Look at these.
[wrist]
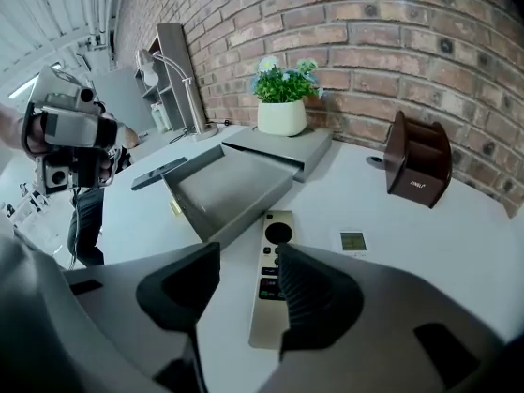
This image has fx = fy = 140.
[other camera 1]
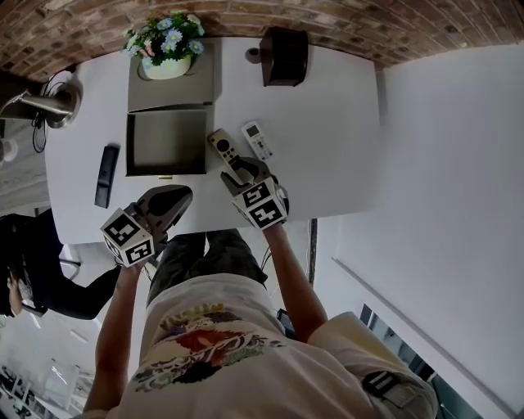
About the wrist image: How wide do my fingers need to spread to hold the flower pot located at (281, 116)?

7 cm

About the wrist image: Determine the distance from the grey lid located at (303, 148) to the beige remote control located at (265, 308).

27 cm

